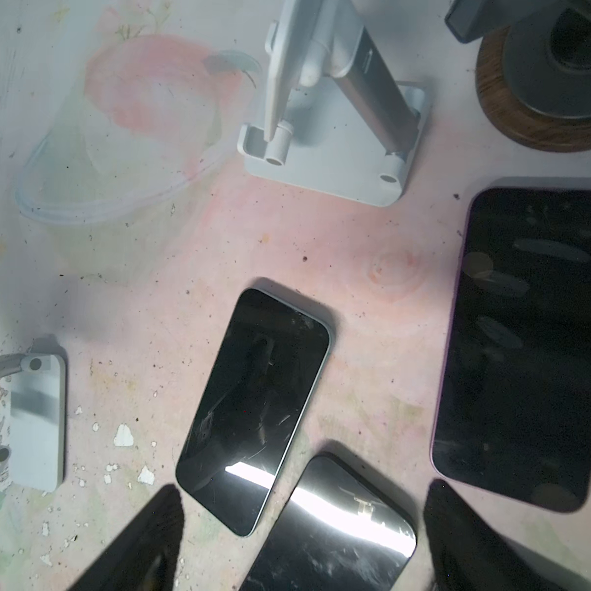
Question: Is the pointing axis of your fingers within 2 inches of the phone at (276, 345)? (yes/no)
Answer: yes

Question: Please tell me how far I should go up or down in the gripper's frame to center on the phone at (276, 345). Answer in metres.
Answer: 0.030 down

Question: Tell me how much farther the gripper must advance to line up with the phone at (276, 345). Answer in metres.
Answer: 0.122

